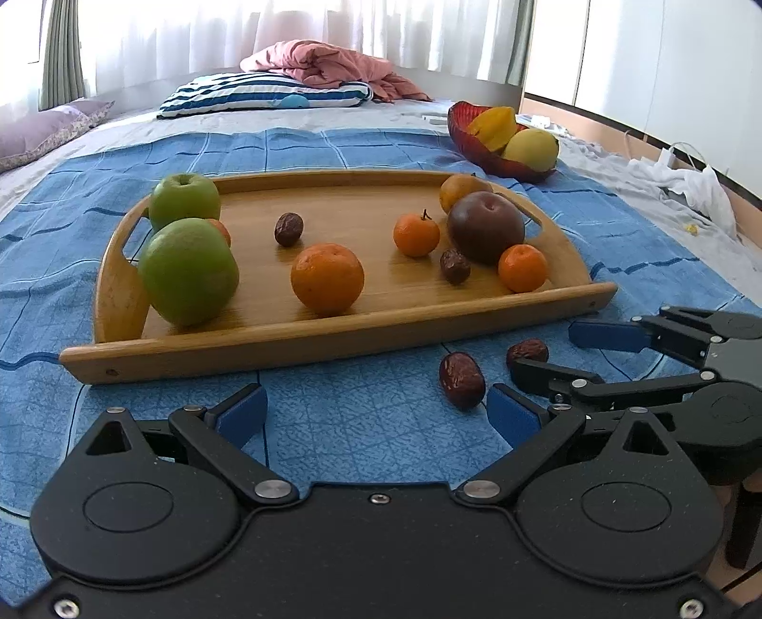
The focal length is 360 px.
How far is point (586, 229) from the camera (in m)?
0.398
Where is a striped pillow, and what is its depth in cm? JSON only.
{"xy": [260, 89], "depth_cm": 93.2}
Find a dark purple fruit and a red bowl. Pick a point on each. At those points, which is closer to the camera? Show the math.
Dark purple fruit: at (461, 379), depth ≈ 16.8 cm
Red bowl: at (461, 112), depth ≈ 58.4 cm
Depths: 16.8 < 58.4
Closer to the camera: dark purple fruit
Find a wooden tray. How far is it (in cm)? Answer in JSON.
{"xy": [255, 201], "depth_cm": 33.3}
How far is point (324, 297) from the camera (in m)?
0.195
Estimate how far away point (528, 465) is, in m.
0.065
